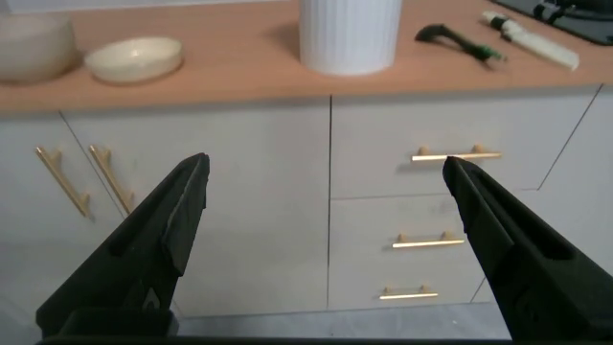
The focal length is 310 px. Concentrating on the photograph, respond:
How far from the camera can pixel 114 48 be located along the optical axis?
0.460 meters

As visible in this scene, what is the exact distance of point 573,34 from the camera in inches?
20.12

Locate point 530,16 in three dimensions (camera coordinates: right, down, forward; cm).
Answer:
(43.8, -30.4, 60.5)

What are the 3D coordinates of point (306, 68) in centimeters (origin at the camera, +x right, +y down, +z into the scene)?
(0.1, -14.0, 42.2)

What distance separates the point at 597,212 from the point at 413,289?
39.8 centimetres

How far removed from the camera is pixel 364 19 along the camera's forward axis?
0.360 metres

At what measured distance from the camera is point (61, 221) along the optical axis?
55.4cm

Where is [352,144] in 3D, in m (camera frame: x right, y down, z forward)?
(0.069, -0.041, 0.462)

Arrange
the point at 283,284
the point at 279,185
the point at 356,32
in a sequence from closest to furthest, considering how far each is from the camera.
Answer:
the point at 356,32 → the point at 279,185 → the point at 283,284

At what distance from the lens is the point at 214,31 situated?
23.49 inches

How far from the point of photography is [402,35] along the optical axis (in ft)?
1.726

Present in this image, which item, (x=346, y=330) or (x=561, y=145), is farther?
(x=346, y=330)

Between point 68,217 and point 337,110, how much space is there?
0.506m

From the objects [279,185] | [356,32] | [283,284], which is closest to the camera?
[356,32]

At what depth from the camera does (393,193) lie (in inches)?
21.03

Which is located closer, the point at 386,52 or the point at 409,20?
the point at 386,52

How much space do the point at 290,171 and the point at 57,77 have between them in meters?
0.358

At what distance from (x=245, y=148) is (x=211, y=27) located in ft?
1.054

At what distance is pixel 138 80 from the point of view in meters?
0.397

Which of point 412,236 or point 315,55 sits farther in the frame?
point 412,236

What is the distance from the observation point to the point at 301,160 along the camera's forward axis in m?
0.477

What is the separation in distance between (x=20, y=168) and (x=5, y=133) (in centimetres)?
6.5

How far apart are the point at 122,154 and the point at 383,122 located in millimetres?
387
